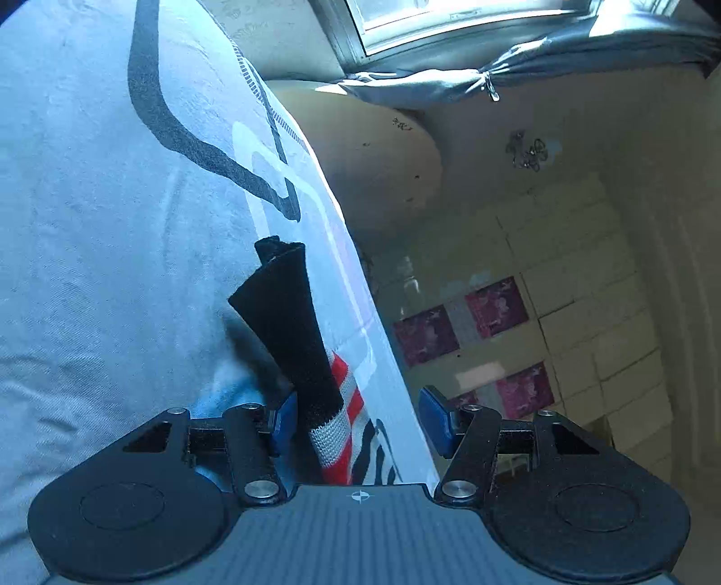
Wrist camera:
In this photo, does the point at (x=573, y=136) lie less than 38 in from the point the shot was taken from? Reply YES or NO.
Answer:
NO
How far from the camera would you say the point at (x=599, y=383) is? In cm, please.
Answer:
238.4
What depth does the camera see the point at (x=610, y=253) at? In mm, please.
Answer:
2363
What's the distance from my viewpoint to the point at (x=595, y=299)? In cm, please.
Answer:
240.0
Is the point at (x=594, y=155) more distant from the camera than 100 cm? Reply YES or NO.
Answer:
YES
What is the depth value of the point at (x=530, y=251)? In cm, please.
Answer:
253.2
